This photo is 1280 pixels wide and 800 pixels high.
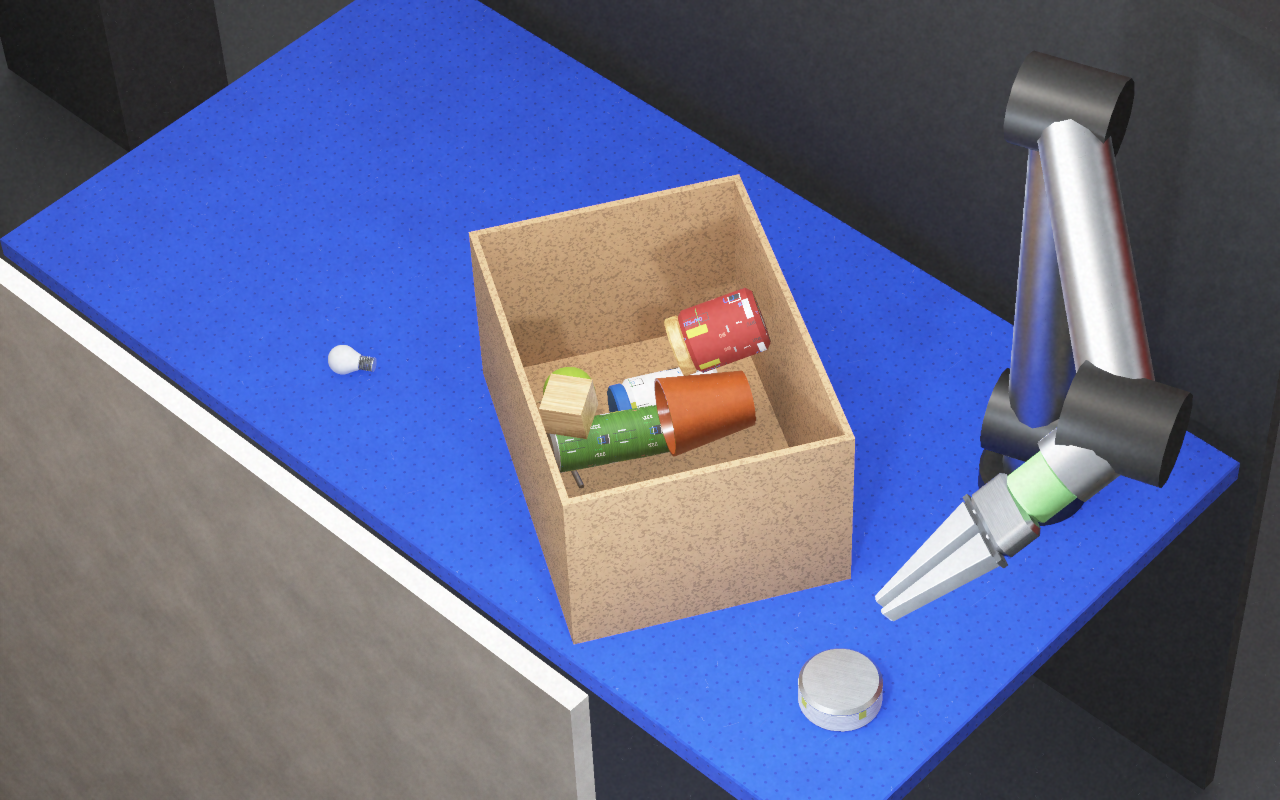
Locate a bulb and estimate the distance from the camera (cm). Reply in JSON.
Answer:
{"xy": [349, 360], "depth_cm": 338.6}

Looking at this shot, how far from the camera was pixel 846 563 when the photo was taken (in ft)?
10.388

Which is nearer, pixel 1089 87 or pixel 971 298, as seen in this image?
pixel 1089 87

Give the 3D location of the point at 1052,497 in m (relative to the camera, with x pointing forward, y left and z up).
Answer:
(2.714, -0.367, -0.087)

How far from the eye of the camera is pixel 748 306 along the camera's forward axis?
312.7 centimetres

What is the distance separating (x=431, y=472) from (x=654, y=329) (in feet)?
1.015

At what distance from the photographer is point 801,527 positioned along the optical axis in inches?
122.16

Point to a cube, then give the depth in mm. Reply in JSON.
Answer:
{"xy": [568, 406], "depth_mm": 3153}

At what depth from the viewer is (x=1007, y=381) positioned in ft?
10.400

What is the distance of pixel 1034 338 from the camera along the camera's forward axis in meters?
3.053

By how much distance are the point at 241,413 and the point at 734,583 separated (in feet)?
2.008

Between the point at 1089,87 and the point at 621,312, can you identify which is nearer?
the point at 1089,87

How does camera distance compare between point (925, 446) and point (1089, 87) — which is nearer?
point (1089, 87)

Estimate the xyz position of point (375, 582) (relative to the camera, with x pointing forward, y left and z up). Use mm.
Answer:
(2499, 217, -150)

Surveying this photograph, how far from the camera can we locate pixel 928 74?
3332 millimetres

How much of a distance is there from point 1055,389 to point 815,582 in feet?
1.054

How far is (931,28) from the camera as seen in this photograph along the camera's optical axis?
3.283 meters

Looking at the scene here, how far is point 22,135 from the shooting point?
4.635m

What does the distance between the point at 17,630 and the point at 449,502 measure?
0.480 metres
